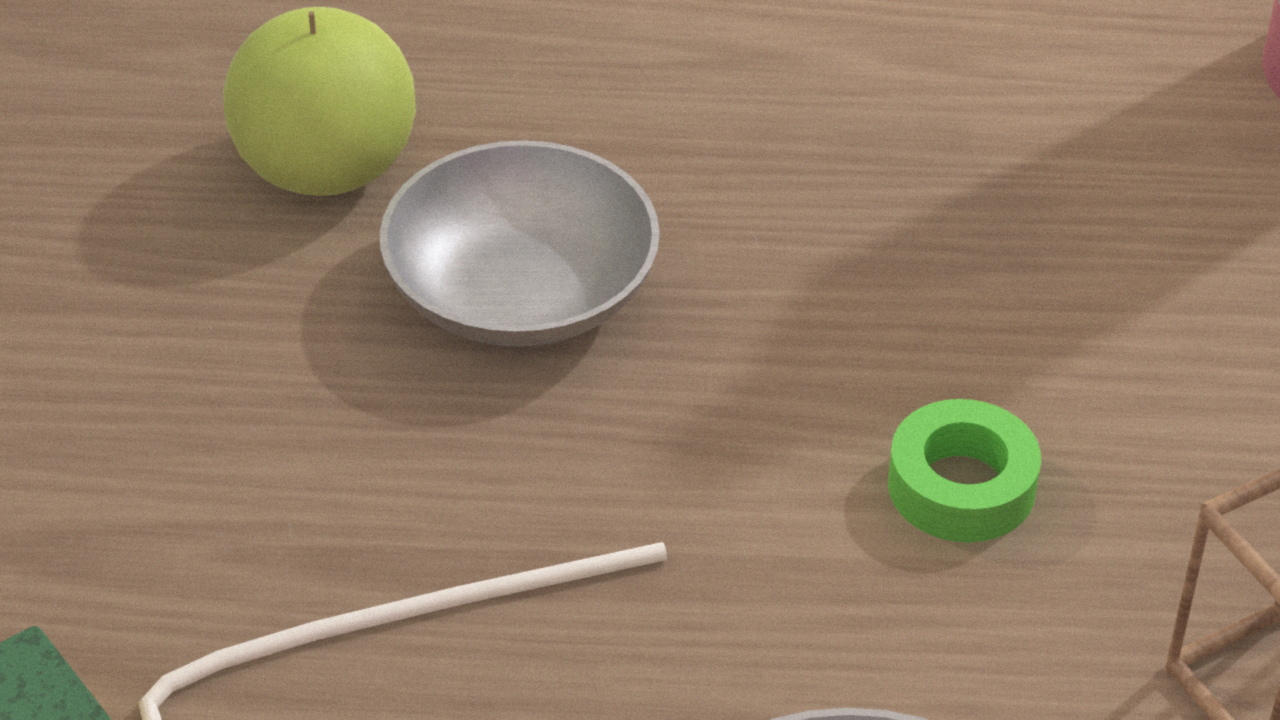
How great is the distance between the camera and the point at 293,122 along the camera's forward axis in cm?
114.4

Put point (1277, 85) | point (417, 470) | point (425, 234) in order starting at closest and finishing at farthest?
point (417, 470), point (425, 234), point (1277, 85)

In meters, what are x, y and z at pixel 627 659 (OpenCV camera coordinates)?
(-0.005, 0.108, 1.022)

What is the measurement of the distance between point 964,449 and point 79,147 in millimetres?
406

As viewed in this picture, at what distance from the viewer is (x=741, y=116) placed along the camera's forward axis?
1233 mm

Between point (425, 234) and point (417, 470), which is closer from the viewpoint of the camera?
point (417, 470)

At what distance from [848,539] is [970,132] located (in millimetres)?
242

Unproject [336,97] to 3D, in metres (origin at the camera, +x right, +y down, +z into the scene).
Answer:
(-0.123, -0.106, 1.144)

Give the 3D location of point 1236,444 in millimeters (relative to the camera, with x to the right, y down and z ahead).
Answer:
(231, 33, 1098)

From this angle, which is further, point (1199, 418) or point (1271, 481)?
point (1199, 418)

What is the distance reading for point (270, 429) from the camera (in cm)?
110.0

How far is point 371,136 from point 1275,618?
1.336 ft

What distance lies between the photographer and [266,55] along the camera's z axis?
115.1 cm

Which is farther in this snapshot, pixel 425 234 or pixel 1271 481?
pixel 425 234

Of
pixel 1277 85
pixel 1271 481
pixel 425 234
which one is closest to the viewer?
pixel 1271 481

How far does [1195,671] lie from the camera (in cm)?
102.0

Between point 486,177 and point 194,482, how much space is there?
18.8 centimetres

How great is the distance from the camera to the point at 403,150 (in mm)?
1216

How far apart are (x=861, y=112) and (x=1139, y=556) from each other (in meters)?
0.269

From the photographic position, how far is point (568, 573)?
104.3cm

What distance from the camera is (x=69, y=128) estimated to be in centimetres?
122.4

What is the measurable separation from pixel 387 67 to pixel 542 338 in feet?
0.462

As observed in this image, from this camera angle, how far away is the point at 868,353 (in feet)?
3.712
